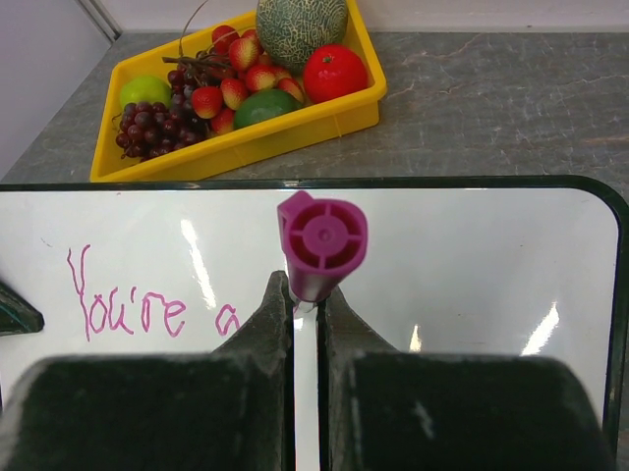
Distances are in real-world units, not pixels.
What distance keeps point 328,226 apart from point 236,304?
178 millimetres

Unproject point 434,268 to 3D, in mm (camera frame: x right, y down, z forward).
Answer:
(59, 16, 185)

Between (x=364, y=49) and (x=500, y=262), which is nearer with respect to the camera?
(x=500, y=262)

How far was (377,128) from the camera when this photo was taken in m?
0.464

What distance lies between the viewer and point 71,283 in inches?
10.72

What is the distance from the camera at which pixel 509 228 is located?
172 millimetres

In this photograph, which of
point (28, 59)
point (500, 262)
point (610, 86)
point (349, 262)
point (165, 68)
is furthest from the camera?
point (28, 59)

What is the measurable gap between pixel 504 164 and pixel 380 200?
26.9 centimetres

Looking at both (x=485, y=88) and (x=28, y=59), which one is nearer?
(x=485, y=88)

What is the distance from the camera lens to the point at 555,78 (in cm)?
42.9

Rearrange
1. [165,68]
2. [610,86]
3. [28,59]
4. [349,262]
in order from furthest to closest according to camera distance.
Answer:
[28,59], [165,68], [610,86], [349,262]

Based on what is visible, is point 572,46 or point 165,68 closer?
point 572,46

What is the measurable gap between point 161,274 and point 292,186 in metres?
0.107

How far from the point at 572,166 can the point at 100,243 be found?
421 millimetres

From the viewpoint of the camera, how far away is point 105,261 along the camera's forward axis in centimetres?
25.9

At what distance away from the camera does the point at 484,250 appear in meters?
0.177

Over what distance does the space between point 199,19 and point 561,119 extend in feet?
2.066

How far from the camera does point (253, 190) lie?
8.39 inches

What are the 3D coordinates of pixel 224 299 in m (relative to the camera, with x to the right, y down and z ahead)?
(-0.053, 0.038, 0.230)

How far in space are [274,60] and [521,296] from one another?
443 mm

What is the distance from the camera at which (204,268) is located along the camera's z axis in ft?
0.762

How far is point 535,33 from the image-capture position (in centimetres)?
46.9

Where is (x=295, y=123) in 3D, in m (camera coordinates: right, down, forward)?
(-0.019, -0.124, 0.423)
